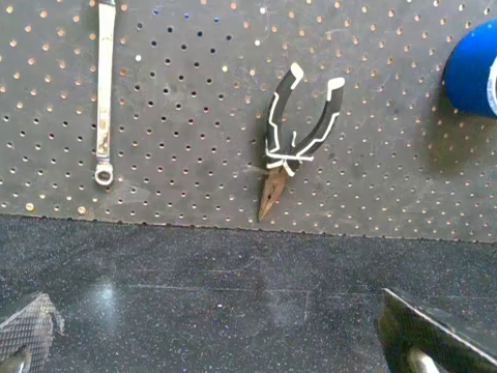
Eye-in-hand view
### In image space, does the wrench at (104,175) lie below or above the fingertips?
In the image, the wrench at (104,175) is above the fingertips.

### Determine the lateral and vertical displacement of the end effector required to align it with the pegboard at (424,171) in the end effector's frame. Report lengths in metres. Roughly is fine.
Aligning the claw with the pegboard at (424,171) in the gripper's own frame takes 0.22 metres to the right and 0.07 metres down.

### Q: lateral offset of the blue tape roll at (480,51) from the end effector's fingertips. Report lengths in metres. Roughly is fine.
Roughly 0.22 metres to the right for the blue tape roll at (480,51).

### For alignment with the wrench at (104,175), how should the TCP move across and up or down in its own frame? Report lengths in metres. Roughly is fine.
The in-plane displacement from the gripper axis to the wrench at (104,175) amounts to 0.12 metres to the left and 0.07 metres down.

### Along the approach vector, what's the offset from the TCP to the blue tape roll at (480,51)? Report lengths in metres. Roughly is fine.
0.26 metres forward.

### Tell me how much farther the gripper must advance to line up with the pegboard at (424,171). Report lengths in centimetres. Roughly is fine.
Roughly 28 centimetres ahead of the tips.

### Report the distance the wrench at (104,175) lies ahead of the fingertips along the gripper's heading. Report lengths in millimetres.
230 millimetres ahead.

